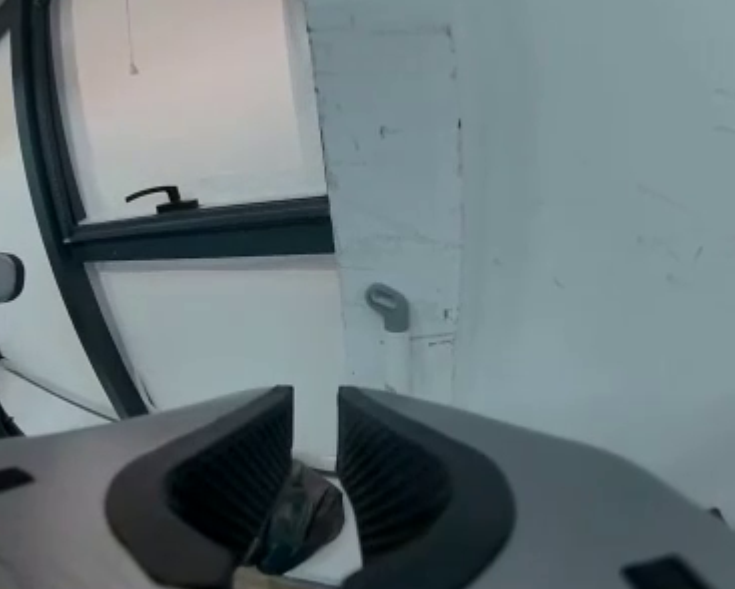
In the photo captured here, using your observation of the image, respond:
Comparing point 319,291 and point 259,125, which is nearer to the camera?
point 259,125

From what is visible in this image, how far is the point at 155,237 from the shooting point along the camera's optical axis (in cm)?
60.4

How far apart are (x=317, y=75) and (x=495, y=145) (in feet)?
0.539

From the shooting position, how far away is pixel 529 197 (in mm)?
261

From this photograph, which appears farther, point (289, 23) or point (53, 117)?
point (53, 117)

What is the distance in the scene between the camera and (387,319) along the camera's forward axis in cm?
28.1

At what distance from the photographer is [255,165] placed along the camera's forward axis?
0.563 meters

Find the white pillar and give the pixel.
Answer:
[357,117]

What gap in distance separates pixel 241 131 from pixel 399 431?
2.087ft

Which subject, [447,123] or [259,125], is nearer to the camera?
[447,123]

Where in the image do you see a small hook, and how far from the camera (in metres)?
(387, 305), 0.273 metres

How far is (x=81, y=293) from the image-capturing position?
2.315ft

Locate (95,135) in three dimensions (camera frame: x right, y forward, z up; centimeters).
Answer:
(-73.1, 53.9, 40.8)

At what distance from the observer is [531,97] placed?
219 millimetres

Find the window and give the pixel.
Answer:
[199, 57]

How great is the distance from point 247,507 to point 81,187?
1.031 meters

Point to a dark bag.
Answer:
[293, 513]

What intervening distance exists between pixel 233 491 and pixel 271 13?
69.5 cm

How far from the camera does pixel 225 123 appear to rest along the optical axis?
0.521m

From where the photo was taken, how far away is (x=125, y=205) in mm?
631

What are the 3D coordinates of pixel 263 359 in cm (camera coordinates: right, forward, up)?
(-27.6, 79.3, -18.3)
